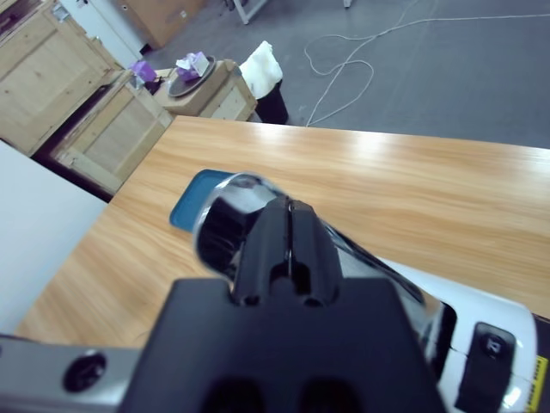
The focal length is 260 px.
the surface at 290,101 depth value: 1.91 m.
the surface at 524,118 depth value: 1.17 m.
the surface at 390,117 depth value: 1.48 m.
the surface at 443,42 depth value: 1.60 m.
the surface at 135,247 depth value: 0.62 m.
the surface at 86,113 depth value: 0.86 m.
